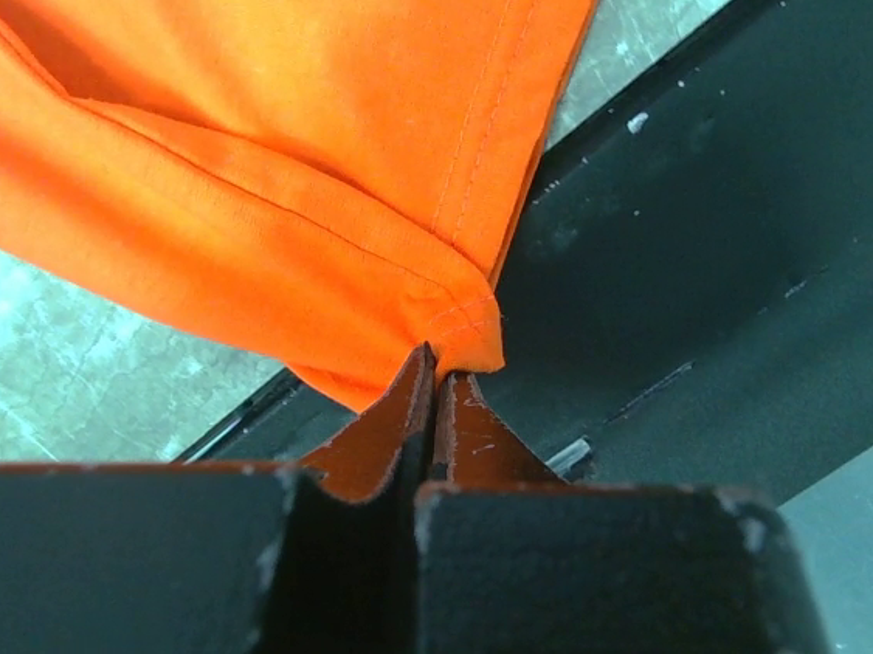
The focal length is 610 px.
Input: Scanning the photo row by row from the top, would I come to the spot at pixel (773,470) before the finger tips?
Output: No.
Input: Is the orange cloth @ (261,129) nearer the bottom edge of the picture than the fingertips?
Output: No.
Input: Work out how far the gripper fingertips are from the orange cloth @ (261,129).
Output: It measures 7.2 cm.
